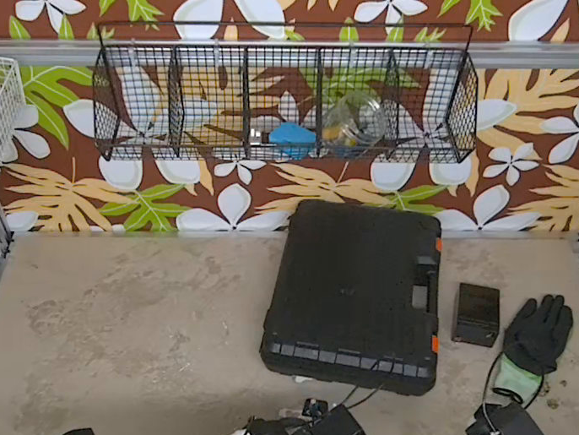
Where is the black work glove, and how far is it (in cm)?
(533, 340), 105.5 cm
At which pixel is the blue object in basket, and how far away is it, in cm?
(293, 140), 95.5 cm
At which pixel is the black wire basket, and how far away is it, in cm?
(249, 93), 98.8 cm
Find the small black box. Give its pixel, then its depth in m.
(476, 322), 1.049 m
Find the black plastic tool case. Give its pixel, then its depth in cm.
(355, 280), 108.5 cm
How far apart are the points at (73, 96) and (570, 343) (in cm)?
94.3
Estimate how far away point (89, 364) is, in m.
1.039
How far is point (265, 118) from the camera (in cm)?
102.0
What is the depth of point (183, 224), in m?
1.259
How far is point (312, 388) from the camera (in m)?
1.010
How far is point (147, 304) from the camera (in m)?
1.127
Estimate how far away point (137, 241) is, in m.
1.239
